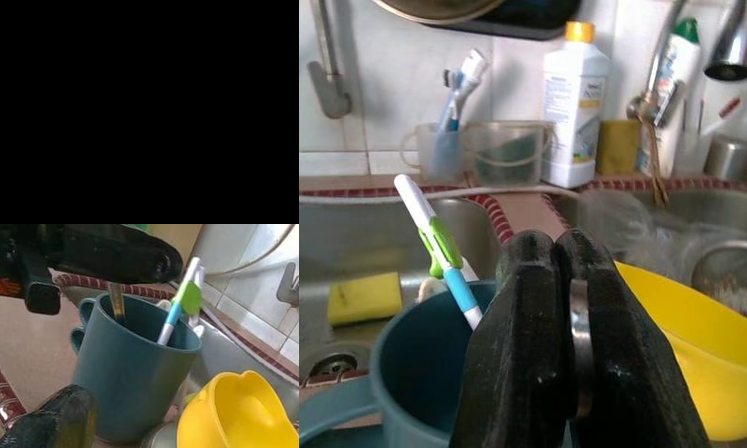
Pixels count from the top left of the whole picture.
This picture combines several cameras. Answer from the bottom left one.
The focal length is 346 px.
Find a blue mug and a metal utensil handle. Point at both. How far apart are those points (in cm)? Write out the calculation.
Blue mug: at (133, 377), depth ≈ 23.5 cm
Metal utensil handle: at (117, 300), depth ≈ 24.3 cm
Offset in the image plane ≈ 5.6 cm
Depth offset = 24.3 - 23.5 = 0.8 cm
Straight-line distance = √(offset in the image plane² + depth offset²) = √(5.6² + 0.8²) = 5.7 cm
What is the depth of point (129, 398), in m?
0.24
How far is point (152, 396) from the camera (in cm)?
24.8
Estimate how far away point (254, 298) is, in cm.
73.5
